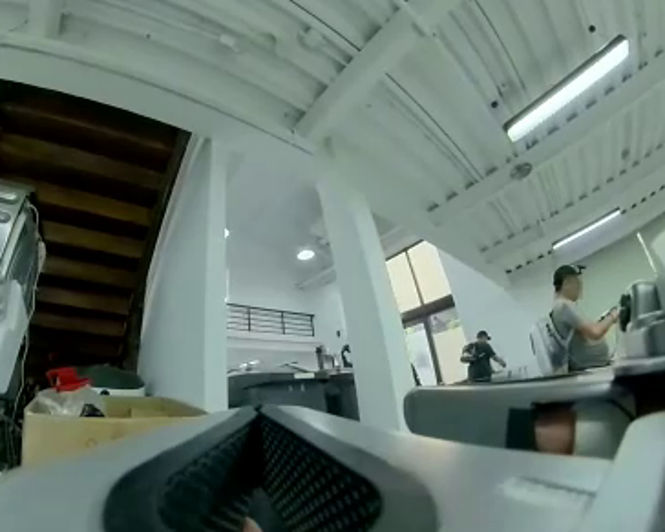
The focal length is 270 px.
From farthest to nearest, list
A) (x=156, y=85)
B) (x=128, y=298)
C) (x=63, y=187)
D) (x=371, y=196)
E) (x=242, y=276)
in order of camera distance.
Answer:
(x=242, y=276) → (x=371, y=196) → (x=128, y=298) → (x=63, y=187) → (x=156, y=85)

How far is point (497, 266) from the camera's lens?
475.3 cm

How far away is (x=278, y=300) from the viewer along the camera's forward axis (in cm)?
792.5

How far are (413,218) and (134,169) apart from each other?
101.03 inches

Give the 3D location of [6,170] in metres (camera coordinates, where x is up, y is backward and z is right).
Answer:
(0.680, -0.923, -2.009)

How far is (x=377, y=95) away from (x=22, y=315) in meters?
2.375

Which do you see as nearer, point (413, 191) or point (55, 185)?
point (55, 185)

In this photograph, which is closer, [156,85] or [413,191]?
[156,85]

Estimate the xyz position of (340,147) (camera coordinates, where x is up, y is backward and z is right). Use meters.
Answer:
(0.913, -2.099, 0.091)

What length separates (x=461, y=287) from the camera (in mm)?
5994

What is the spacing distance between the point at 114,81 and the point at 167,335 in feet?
4.869

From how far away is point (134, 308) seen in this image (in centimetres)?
181.7

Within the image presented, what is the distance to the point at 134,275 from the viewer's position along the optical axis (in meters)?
1.794

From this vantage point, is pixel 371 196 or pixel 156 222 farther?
pixel 371 196

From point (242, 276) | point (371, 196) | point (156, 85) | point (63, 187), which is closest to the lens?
point (156, 85)

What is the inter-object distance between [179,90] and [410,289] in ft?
20.668

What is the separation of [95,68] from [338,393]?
7.666 feet

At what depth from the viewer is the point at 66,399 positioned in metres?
0.531

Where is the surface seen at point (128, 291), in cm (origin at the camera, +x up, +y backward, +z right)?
(-20.4, -181.9, -163.2)

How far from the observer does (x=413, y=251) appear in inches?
274.55

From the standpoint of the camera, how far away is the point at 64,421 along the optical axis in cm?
38.2

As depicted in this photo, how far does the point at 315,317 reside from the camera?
8.141 m

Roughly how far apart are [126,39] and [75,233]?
4.366ft
